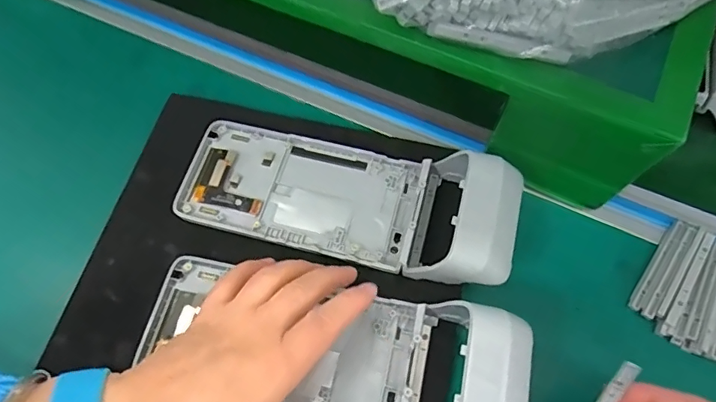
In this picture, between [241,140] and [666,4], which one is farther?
[241,140]

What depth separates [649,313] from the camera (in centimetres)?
31.9

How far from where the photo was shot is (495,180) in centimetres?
29.9

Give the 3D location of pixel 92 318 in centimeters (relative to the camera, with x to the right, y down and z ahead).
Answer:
(-17.3, 7.6, 32.4)

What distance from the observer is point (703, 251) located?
333 mm

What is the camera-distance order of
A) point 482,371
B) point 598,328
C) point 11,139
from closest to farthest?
point 482,371 < point 598,328 < point 11,139

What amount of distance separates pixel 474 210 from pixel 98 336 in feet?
0.82

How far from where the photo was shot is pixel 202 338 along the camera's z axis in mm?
247

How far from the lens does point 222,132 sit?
372mm

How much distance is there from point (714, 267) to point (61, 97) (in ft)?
3.46

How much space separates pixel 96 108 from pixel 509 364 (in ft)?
3.43

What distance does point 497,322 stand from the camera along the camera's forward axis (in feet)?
0.87

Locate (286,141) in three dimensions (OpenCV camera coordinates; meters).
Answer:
(-0.053, -0.044, 0.366)

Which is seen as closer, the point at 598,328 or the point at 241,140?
the point at 598,328

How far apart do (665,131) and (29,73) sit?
0.98m

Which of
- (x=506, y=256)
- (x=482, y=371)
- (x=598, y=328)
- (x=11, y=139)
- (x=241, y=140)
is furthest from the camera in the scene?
(x=11, y=139)

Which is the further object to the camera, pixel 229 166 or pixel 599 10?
pixel 229 166

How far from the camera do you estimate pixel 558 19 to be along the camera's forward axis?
0.26 metres

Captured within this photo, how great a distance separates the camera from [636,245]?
351mm

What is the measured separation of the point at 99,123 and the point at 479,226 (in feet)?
3.25

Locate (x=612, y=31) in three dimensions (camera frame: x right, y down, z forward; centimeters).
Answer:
(13.8, -9.2, 26.9)

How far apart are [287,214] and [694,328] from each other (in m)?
0.27

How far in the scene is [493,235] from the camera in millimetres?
287
